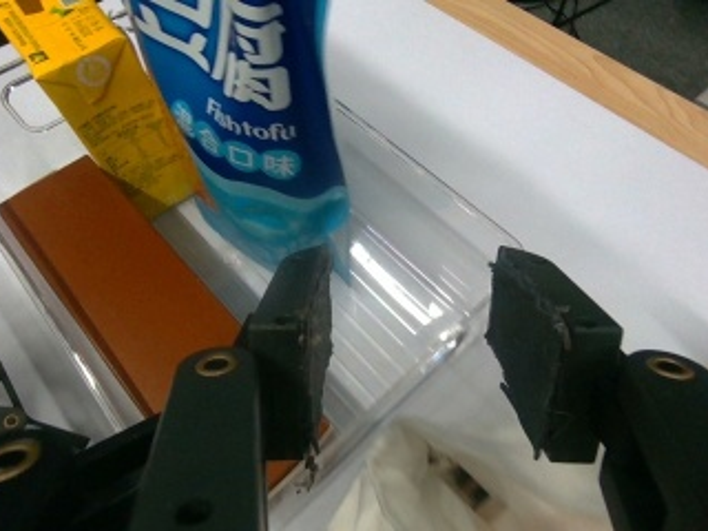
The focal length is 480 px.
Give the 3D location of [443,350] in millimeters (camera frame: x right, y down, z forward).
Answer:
(47, 45, 252)

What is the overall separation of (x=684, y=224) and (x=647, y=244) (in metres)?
0.03

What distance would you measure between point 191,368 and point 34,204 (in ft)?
0.68

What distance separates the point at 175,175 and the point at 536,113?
244mm

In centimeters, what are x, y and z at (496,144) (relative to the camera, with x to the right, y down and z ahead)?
(9.6, -8.1, 32.2)

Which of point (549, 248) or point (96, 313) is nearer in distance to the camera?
point (96, 313)

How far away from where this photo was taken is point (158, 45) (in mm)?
177

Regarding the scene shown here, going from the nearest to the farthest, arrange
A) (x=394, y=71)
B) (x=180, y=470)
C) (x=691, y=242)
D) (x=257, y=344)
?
(x=180, y=470), (x=257, y=344), (x=691, y=242), (x=394, y=71)

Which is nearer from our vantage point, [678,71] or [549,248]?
[549,248]

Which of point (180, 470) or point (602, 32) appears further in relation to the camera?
point (602, 32)

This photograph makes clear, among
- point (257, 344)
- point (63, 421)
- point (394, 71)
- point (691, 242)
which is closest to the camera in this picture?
point (257, 344)

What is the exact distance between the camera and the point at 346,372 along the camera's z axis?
24.7 cm

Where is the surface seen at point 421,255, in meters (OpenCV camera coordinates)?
(0.040, -0.006, 0.281)

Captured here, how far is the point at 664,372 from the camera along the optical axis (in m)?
0.07

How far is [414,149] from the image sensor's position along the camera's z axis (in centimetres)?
32.1

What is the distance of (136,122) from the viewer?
0.782 feet

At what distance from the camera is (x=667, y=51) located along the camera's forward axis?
1316mm

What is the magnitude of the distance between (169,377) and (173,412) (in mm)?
135

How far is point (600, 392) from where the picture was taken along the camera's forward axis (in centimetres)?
7.4

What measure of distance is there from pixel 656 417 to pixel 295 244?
18.6 centimetres

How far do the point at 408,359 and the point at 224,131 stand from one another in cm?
14.5

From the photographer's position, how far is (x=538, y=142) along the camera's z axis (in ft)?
1.05

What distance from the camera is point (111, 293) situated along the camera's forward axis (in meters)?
0.20
